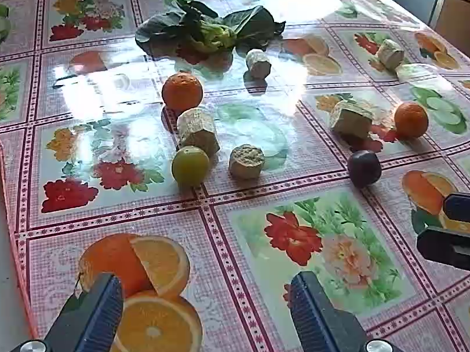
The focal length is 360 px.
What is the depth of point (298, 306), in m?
0.107
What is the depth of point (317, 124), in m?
0.307
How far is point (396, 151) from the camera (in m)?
0.292
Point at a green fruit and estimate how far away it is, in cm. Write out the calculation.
Location: (189, 164)
Endpoints: (180, 185), (199, 147)
Size in the image = √((199 − 180)² + (185 − 147)²) = 42 px
True size ≈ 2.8 cm
Depth = focal length × true size ÷ size in the image = 360 × 2.8 ÷ 42 = 24.0 cm
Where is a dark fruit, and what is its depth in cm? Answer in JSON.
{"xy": [363, 166], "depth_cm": 24.9}
